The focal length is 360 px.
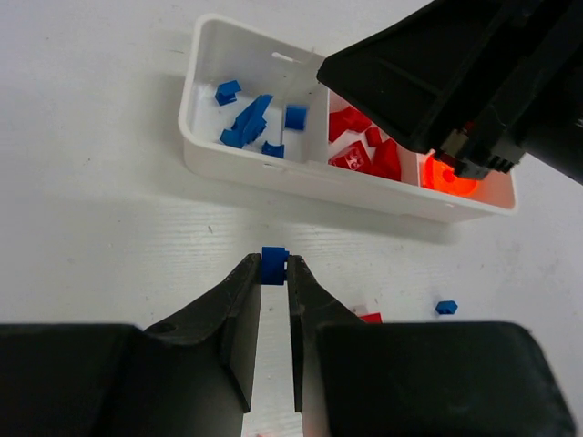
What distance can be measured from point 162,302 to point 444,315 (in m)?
0.242

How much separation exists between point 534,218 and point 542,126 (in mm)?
334

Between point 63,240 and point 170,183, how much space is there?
0.252ft

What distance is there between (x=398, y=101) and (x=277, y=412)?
0.698ft

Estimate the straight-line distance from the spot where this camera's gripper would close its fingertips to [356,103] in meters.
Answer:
0.087

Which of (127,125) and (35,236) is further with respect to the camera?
(127,125)

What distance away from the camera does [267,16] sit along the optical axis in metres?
0.327

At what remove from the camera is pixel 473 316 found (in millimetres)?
335

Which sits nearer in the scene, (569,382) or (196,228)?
(196,228)

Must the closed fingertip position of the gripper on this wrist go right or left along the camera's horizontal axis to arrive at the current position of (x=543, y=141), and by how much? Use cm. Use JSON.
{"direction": "right", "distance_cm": 10.0}

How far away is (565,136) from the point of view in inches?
4.95

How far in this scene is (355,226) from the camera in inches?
12.13

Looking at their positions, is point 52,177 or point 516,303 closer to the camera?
point 52,177

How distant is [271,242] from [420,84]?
0.160m

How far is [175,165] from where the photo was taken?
26.0 cm

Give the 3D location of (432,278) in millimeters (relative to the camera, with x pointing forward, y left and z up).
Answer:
(327, -127, -50)

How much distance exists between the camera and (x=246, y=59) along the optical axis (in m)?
0.264

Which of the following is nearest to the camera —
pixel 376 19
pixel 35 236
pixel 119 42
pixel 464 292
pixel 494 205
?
pixel 35 236

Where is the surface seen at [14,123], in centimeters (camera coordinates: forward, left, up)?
(22.6, 17.9, 6.4)

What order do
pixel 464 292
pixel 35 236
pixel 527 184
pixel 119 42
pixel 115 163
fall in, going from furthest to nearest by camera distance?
pixel 527 184 → pixel 464 292 → pixel 119 42 → pixel 115 163 → pixel 35 236

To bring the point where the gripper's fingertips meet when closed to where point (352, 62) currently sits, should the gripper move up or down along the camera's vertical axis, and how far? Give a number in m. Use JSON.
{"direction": "up", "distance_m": 0.097}

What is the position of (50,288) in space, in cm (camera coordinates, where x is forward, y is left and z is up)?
(21.2, 14.6, -3.9)

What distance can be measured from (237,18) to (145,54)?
0.303 ft

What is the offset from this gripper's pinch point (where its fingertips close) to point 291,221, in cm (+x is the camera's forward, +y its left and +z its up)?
(13.6, -0.4, 1.8)

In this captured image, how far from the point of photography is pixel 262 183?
0.269 m

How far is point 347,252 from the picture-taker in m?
0.298

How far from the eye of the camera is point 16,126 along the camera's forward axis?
0.743 feet
